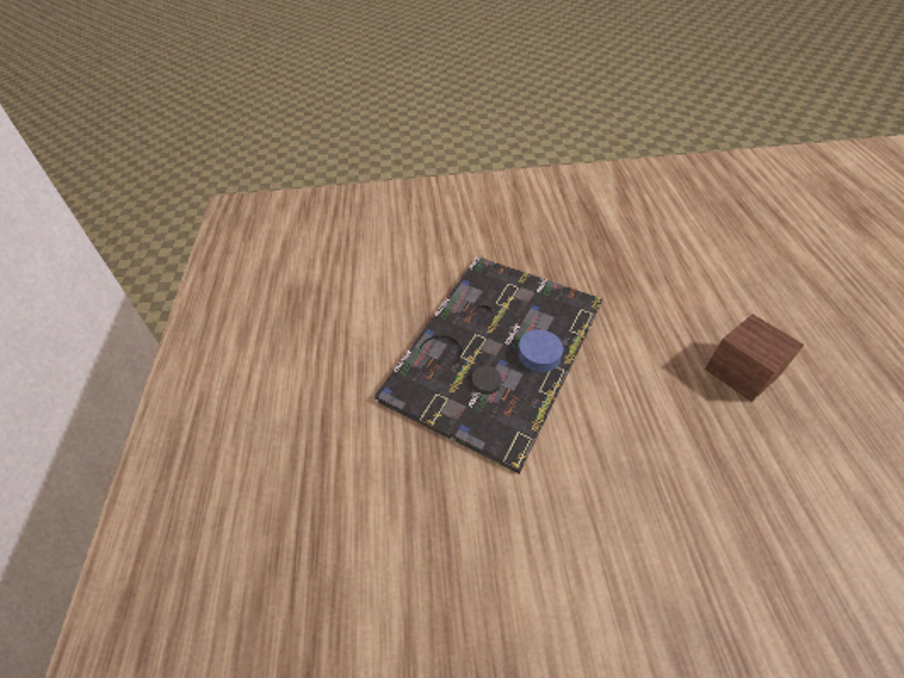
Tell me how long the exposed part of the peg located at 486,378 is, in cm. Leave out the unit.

0.6

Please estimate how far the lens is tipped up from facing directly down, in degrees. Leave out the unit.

39

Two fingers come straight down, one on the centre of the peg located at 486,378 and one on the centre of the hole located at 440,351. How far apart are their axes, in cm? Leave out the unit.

5.0

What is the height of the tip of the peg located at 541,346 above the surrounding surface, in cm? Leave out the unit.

1.2

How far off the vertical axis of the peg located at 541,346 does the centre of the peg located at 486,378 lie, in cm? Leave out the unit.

5.5

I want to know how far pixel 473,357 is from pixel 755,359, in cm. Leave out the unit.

21.5

